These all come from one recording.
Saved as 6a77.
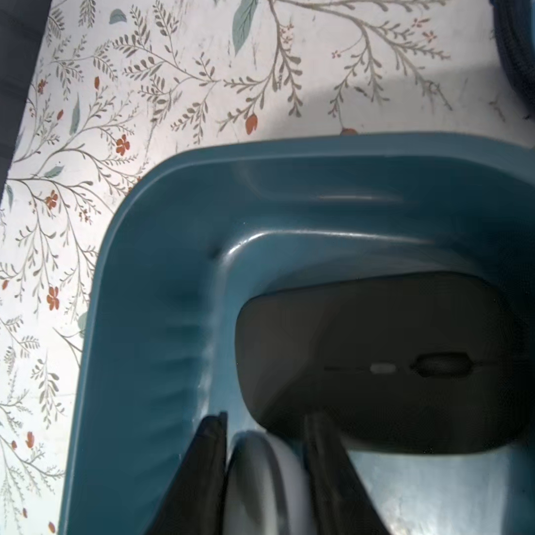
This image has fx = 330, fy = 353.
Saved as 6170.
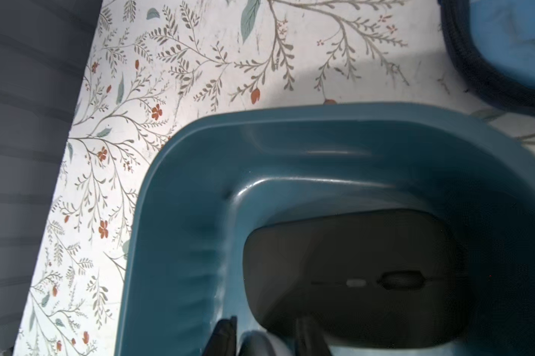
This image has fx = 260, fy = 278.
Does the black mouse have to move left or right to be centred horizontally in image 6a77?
Left

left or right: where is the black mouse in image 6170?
Right

